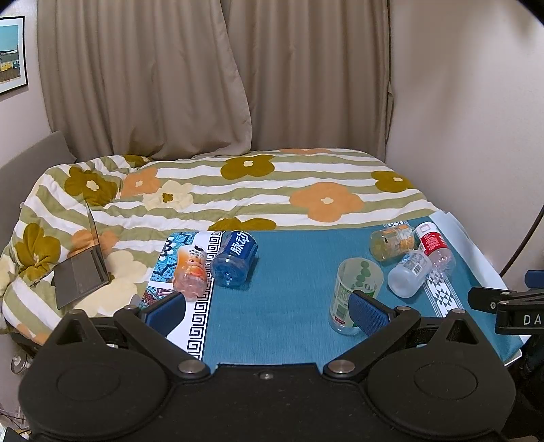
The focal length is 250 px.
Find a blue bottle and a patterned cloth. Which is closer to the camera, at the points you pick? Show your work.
Blue bottle: pixel (229, 267), depth ≈ 40.8 cm
Patterned cloth: pixel (140, 200), depth ≈ 105.3 cm
Compare the depths: 40.8 < 105.3
Answer: blue bottle
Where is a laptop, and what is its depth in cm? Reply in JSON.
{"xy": [80, 275], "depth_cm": 68.3}
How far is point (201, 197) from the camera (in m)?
1.056
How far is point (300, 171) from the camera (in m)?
1.146
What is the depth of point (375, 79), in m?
1.217
